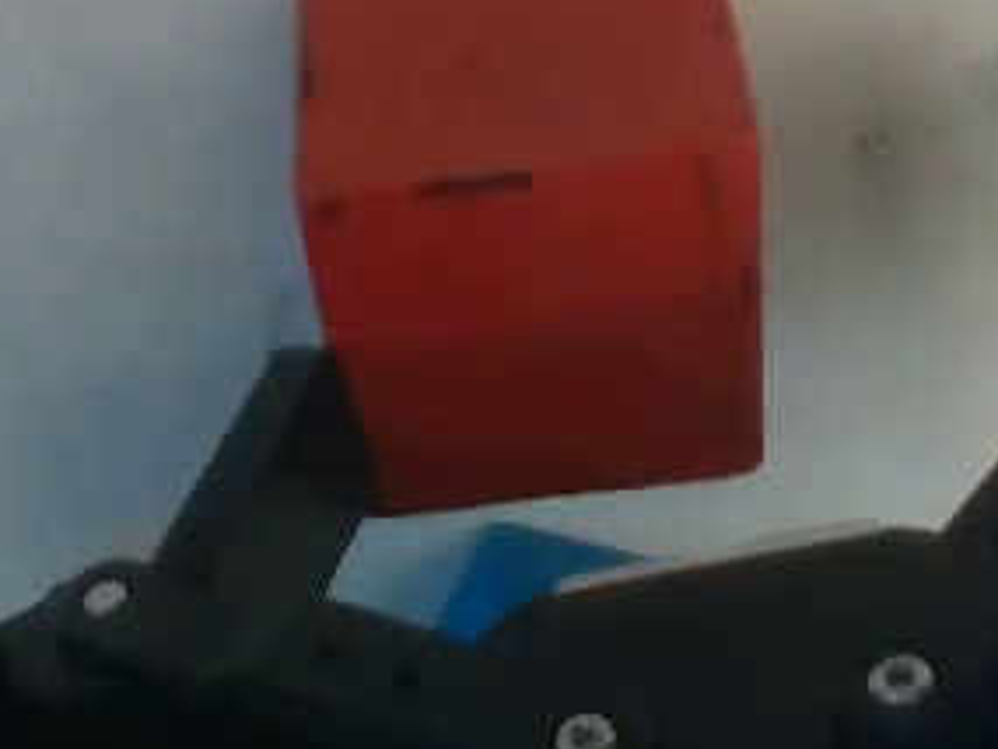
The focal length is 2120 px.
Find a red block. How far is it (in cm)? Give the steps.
Position in the image: (534, 204)
Opposite edges: (306, 237), (761, 183)
Span in the image = sqrt((761 - 306)**2 + (237 - 183)**2) = 458 px
Real span ~ 4.6 cm
Depth = focal length * real span / span in the image = 2120 * 4.6 / 458 = 21.3 cm
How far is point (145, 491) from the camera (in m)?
0.320
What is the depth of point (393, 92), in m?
0.227
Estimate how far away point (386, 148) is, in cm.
21.8
